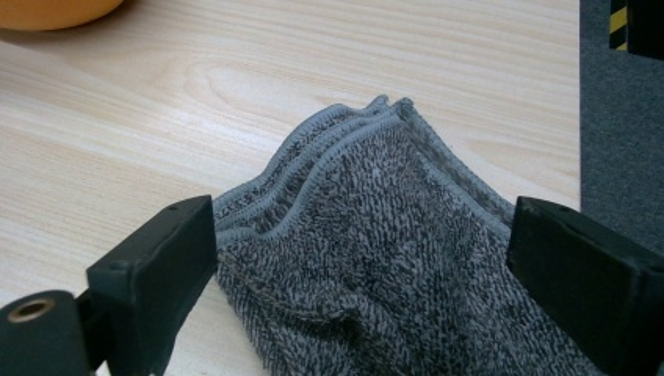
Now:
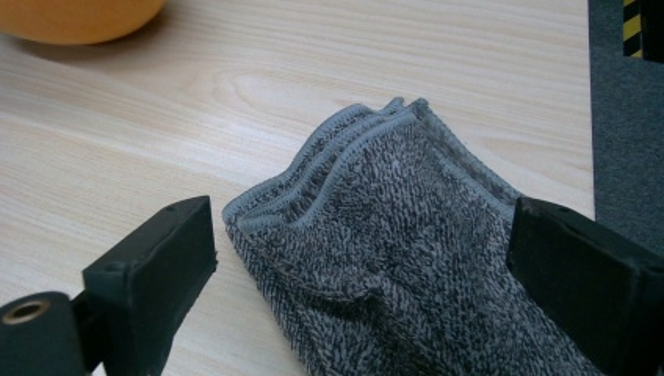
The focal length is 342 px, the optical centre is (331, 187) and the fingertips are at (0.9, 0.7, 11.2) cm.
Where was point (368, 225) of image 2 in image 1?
[346, 237]
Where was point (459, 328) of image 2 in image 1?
[439, 351]
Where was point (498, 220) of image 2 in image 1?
[483, 229]
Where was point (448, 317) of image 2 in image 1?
[428, 339]
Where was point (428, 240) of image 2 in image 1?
[408, 256]
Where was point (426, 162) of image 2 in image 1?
[409, 168]
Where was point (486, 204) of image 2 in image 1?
[470, 213]
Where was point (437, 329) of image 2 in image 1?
[416, 351]
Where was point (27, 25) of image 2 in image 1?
out of view
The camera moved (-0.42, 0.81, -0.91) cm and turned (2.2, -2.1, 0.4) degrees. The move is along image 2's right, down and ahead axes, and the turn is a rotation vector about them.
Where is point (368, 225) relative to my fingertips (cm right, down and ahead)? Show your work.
In image 1: (346, 237)
Lens distortion: small
Corrected for the turn = (346, 237) rotated by (-2.2, 2.1, -0.4) degrees = (359, 250)
Parallax in y = 250 − 225 = 25 px
Pixels from centre = 250 − 187 = 63 px
Depth = (focal length × move down − pixels from centre × move ahead) ÷ parallax = (342 × 0.81 − 63 × (-0.91)) ÷ 25 = (277.02 − (-57.33)) ÷ 25 = 334.35 ÷ 25 = 13.4 cm
Right of the camera = (x − centre x) × depth ÷ focal length = (368 − 331) × 13.4 ÷ 342 = 1.4 cm
Down from the camera = (y − centre y) × depth ÷ focal length = (225 − 187) × 13.4 ÷ 342 = 1.5 cm
Offset = (right, down, depth) − fingertips = (1.4, 1.5, 13.4) − (0.9, 0.7, 11.2) = (0.5, 0.8, 2.2) cm
Would the fingertips close on that exact spot? no
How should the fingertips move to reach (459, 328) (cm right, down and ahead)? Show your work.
In image 1: (439, 351)
Lens distortion: small
Corrected for the turn = (439, 351) rotated by (-2.2, 2.1, -0.4) degrees = (456, 369)
Parallax in y = 369 − 328 = 41 px
Pixels from centre = 369 − 187 = 182 px
Depth = (focal length × move down − pixels from centre × move ahead) ÷ parallax = (342 × 0.81 − 182 × (-0.91)) ÷ 41 = (277.02 − (-165.62)) ÷ 41 = 442.64 ÷ 41 = 10.8 cm
Right of the camera = (x − centre x) × depth ÷ focal length = (459 − 331) × 10.8 ÷ 342 = 4.0 cm
Down from the camera = (y − centre y) × depth ÷ focal length = (328 − 187) × 10.8 ÷ 342 = 4.5 cm
Offset = (right, down, depth) − fingertips = (4.0, 4.5, 10.8) − (0.9, 0.7, 11.2) = (3.1, 3.8, -0.4) cm
Would the fingertips close on that exact spot? no
